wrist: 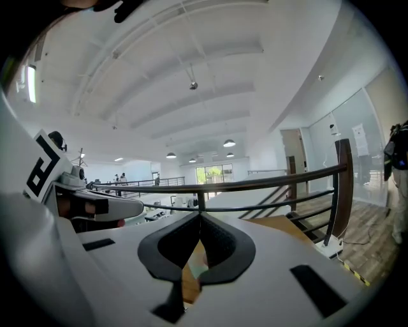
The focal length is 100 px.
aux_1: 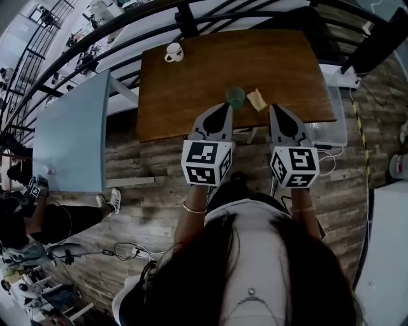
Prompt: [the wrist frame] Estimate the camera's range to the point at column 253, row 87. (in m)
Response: 2.29 m

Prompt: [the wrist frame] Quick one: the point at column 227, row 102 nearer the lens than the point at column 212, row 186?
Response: no

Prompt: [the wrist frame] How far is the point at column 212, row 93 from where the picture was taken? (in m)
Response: 2.59 m

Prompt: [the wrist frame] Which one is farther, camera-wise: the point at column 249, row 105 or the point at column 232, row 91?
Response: the point at column 249, row 105

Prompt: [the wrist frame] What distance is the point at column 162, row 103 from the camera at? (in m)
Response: 2.68 m

